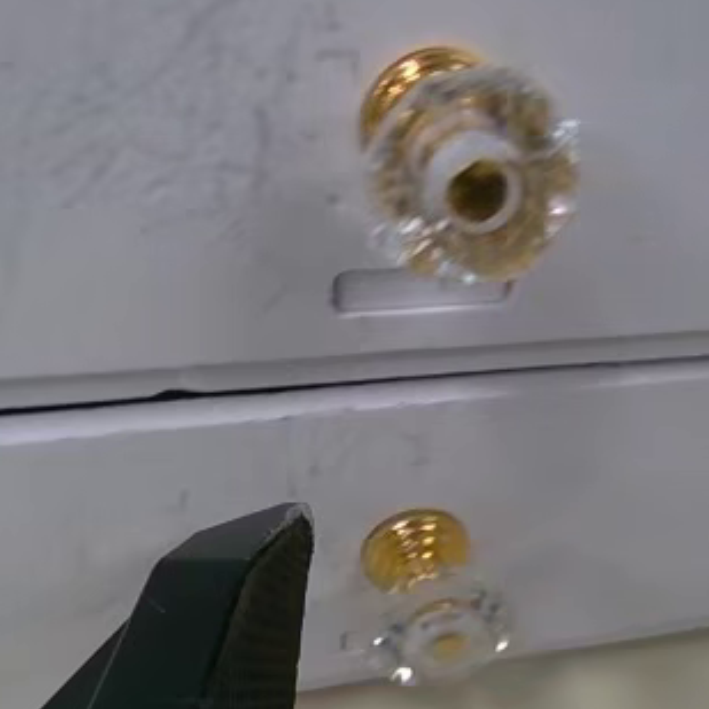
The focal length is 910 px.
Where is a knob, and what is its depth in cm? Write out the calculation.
Pixel: (466, 143)
Edge pixels: (463, 52), (476, 281)
Size in pixels = √((476 - 463)² + (281 - 52)²) = 229 px
Actual size ≈ 2.1 cm
Depth = focal length × actual size / size in pixels = 910 × 2.1 / 229 = 8.3 cm
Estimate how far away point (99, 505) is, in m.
0.10
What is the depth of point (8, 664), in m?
0.12
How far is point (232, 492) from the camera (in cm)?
10.7
